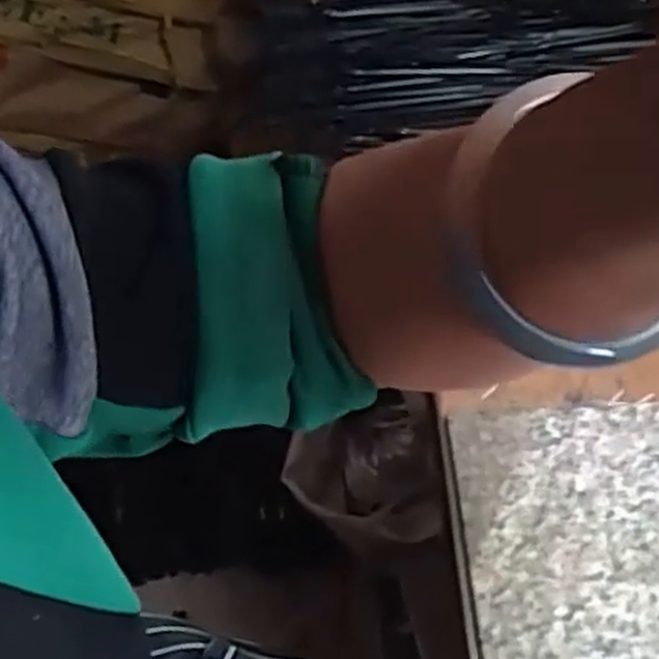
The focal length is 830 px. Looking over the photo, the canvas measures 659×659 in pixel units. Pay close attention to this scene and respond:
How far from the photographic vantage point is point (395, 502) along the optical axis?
912 mm

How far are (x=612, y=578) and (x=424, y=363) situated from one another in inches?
7.83

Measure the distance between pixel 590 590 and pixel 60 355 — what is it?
28.7 centimetres

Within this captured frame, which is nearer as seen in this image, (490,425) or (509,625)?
(509,625)

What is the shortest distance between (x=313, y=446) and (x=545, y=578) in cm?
52.8

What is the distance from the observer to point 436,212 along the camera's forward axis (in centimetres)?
20.2

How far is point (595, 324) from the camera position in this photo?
0.192 meters

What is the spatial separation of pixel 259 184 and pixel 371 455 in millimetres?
615

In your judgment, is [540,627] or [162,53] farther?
[162,53]

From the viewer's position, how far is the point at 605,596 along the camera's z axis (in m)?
0.404

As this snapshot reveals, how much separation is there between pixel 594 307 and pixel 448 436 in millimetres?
280

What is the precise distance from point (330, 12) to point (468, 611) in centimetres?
43.6

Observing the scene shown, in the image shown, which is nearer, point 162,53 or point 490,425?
point 490,425

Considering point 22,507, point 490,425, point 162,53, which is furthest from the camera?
point 162,53

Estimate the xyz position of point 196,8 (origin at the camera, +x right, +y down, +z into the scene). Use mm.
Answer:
(-183, -441, 1129)

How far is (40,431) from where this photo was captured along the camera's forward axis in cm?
25.0

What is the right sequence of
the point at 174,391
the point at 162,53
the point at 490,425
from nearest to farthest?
the point at 174,391
the point at 490,425
the point at 162,53

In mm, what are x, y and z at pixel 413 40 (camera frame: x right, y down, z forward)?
(59, -203, 583)

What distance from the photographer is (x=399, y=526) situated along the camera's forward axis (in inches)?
34.43

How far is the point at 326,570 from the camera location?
1.146m

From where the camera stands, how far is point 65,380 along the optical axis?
243 mm

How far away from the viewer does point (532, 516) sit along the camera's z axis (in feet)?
1.399

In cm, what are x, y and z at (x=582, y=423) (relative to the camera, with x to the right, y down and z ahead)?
(13.7, 5.1, 45.6)
